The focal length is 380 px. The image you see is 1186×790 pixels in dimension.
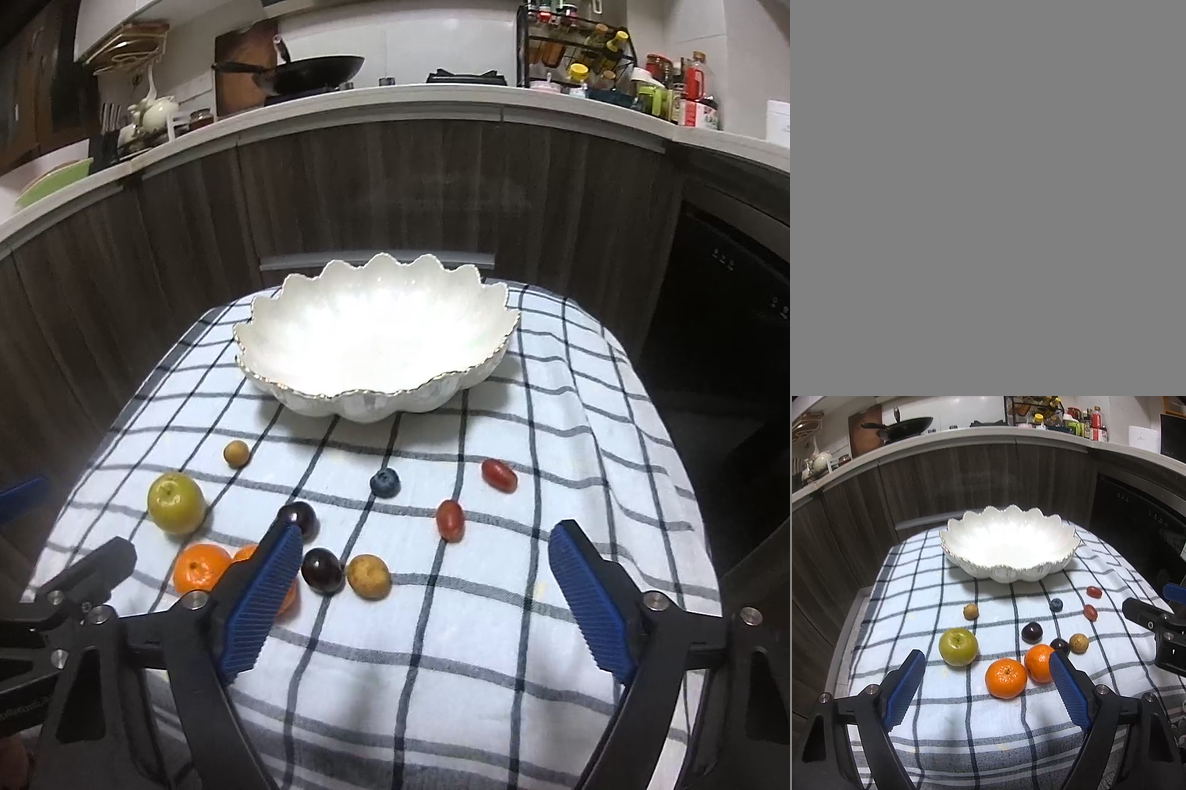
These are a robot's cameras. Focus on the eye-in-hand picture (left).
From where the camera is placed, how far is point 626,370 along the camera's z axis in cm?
34.7

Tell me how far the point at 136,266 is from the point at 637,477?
1.208 m

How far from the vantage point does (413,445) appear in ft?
1.015

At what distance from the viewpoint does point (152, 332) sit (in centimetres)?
96.7

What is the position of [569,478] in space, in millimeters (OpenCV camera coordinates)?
(134, 64, 260)

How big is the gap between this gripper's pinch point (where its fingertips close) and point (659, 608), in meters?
0.083

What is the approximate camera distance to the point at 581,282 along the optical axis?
76.6 centimetres

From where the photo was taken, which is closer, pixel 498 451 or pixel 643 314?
pixel 498 451

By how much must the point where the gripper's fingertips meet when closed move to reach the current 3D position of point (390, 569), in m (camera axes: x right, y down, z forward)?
(-0.016, 0.067, 0.098)

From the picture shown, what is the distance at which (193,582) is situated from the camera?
186 millimetres

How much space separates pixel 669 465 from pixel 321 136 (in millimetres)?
839

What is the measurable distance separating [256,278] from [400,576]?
90.9 cm

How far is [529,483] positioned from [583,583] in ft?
0.637

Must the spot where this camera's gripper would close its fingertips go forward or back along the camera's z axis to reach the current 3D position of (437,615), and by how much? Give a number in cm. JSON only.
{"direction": "forward", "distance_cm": 6.9}

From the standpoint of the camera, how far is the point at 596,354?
378 mm

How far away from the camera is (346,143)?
664 millimetres

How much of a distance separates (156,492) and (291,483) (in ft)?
0.363

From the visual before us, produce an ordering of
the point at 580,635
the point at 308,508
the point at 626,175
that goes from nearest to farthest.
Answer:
the point at 580,635, the point at 308,508, the point at 626,175

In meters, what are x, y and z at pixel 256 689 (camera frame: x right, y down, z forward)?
(-0.087, 0.170, 0.158)

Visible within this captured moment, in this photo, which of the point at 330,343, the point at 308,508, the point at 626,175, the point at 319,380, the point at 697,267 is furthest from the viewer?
the point at 626,175

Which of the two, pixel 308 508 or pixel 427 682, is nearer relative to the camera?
pixel 427 682

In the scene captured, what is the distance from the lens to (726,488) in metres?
0.422

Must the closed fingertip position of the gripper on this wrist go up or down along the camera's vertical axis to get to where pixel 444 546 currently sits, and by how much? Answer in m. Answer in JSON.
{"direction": "down", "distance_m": 0.056}

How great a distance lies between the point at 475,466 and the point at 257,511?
17.4 cm

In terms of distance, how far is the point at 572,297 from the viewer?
0.798 metres

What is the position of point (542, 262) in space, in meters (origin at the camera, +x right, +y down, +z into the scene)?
(0.326, -0.305, 0.762)

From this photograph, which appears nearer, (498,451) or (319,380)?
(498,451)
